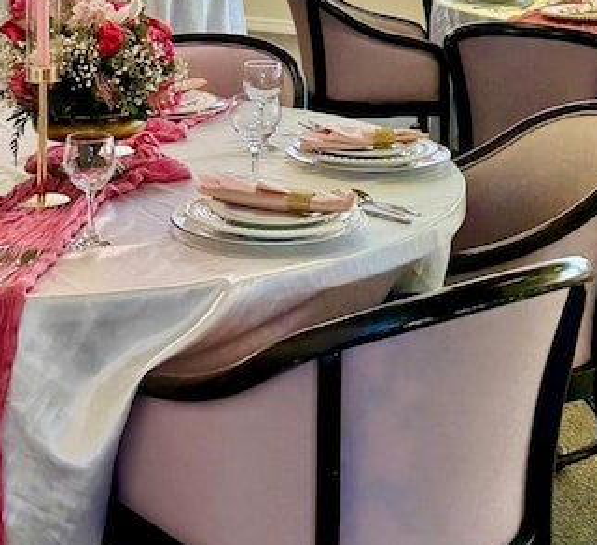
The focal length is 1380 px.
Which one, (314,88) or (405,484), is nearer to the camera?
(405,484)

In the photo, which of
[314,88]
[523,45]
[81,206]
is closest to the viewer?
[81,206]

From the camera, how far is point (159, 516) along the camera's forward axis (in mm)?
1999

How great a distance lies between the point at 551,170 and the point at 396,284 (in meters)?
0.58

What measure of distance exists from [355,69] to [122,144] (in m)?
2.43

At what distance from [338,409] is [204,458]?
0.26 metres

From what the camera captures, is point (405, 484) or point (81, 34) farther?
point (81, 34)

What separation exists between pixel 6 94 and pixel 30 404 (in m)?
0.72

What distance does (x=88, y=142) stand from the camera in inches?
82.6

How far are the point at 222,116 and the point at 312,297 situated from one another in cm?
108

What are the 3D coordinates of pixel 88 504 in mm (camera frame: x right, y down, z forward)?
(-307, 339, 2045)

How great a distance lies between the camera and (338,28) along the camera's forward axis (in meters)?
4.95

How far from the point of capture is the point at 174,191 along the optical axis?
2462 mm

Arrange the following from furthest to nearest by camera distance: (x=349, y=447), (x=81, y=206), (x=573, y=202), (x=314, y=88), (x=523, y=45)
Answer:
(x=314, y=88) > (x=523, y=45) > (x=573, y=202) > (x=81, y=206) > (x=349, y=447)

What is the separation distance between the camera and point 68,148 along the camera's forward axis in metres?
2.09

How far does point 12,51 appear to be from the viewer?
7.93 feet

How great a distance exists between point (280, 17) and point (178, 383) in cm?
755

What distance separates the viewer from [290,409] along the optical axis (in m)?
1.77

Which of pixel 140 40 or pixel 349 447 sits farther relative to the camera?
pixel 140 40

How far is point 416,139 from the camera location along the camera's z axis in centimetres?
270

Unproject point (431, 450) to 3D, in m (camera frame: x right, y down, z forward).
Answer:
(0.17, 0.23, 1.82)

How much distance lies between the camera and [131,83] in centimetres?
240

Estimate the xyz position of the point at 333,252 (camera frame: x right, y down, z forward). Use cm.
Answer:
(5, -3, 212)
